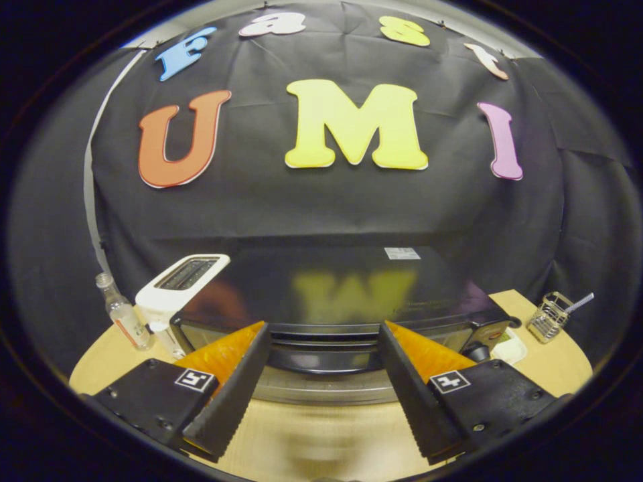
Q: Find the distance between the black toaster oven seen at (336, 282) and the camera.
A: 23.9 centimeters.
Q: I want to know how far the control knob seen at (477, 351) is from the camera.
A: 14.2 centimeters.
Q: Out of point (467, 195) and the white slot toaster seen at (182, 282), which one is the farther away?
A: Point (467, 195).
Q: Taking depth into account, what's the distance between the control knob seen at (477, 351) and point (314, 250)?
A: 28.5 centimeters.
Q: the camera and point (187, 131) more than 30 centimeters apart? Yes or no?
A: Yes.
